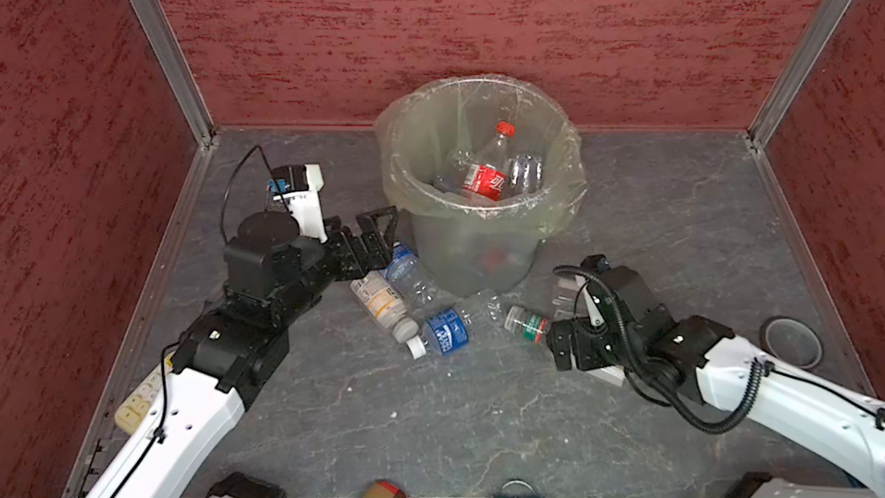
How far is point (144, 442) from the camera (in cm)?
46.5
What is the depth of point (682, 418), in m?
0.575
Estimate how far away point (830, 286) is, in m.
1.061
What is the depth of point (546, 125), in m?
0.898
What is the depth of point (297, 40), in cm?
109.4
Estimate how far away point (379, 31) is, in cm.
107.6
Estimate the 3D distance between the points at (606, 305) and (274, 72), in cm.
81.2
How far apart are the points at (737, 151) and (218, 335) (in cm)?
106.8
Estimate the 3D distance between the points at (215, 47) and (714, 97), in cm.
100.1
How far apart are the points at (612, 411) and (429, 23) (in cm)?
71.9
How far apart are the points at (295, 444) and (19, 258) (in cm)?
44.4
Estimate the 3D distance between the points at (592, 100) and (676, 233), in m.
0.317
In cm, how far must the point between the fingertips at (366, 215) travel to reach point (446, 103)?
25.0
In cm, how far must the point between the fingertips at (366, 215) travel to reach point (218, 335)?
26.1
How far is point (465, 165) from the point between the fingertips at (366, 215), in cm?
26.5
